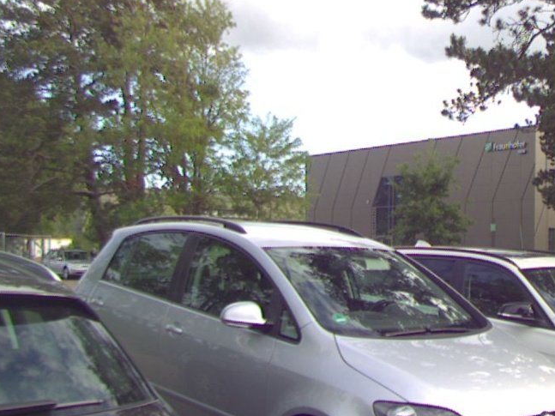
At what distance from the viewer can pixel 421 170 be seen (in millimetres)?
48616

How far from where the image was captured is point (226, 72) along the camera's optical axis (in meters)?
43.0

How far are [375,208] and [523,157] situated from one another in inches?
647

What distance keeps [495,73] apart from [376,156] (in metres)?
55.2

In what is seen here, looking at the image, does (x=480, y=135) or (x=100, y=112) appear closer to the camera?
(x=100, y=112)

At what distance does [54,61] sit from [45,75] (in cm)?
746

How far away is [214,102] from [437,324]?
133 feet

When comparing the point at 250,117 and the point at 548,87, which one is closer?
the point at 548,87

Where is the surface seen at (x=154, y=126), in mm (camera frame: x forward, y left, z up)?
(40822, 5547, 3620)

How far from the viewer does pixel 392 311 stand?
504 centimetres

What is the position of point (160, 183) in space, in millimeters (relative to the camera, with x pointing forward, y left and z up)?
(52556, 6811, 1396)

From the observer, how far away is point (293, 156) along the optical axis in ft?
146

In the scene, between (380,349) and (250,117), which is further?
(250,117)

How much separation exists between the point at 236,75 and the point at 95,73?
369 inches

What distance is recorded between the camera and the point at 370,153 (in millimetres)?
71902

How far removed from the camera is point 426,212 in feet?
152

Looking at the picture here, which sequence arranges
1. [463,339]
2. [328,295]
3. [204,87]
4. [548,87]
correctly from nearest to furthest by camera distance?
1. [463,339]
2. [328,295]
3. [548,87]
4. [204,87]

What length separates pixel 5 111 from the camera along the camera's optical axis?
47.0 meters

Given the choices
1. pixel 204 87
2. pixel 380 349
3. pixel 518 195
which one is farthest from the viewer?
pixel 518 195

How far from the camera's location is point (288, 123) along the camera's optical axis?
4360 cm

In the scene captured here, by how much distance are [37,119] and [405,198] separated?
2017cm

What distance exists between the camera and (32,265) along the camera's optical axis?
10.8 feet

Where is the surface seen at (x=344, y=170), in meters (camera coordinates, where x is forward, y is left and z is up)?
(74.97, -5.98, 3.18)
